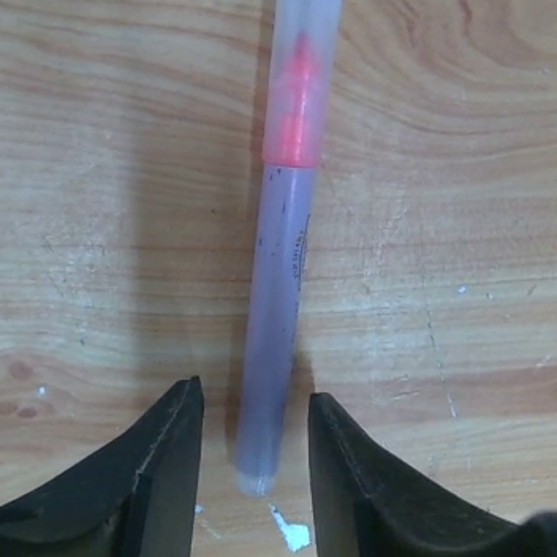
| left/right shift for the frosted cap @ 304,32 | Right 0.4 inches |
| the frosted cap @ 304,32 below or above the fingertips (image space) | Above |
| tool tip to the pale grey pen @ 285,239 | 1.6 inches |
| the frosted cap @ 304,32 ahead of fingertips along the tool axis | 1.6 inches |
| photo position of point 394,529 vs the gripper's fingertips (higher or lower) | Lower |
